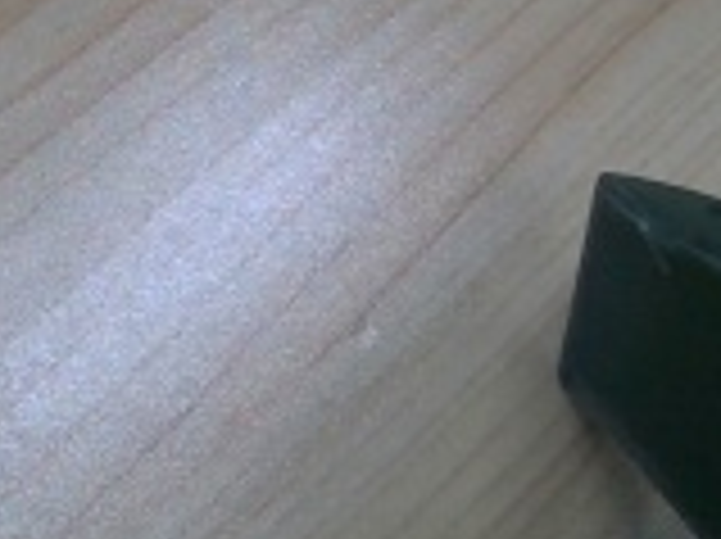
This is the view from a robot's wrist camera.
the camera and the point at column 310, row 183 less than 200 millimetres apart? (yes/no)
yes
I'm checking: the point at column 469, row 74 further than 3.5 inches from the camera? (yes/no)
yes
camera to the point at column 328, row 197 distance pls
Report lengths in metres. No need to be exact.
The camera is 0.12 metres from the point at column 328, row 197.
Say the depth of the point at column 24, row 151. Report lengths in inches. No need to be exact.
It's about 4 inches away.
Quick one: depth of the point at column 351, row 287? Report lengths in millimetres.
Maybe 112 millimetres.
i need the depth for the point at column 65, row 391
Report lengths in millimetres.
I'd estimate 99 millimetres.
